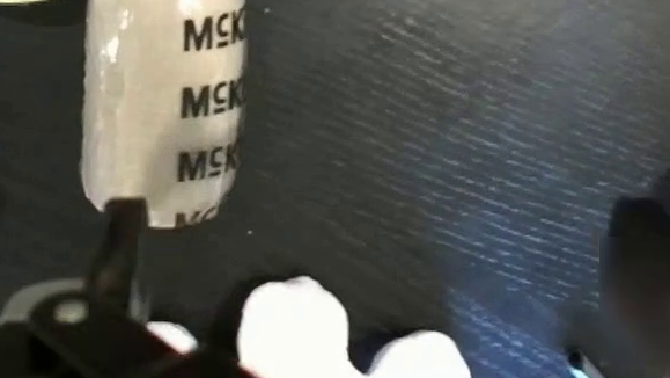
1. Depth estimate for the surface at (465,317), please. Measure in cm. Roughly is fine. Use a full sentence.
Judging by eye, the surface at (465,317) is 36 cm from the camera.
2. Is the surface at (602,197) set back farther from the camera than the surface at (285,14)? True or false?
True
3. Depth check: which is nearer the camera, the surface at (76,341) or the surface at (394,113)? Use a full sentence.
Out of the surface at (76,341) and the surface at (394,113), closest to the camera is the surface at (76,341).
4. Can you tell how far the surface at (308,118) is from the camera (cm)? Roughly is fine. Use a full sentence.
From where the picture was taken, the surface at (308,118) is about 31 cm away.
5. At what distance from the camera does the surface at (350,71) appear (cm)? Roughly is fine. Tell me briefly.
The surface at (350,71) is at a depth of 31 cm.
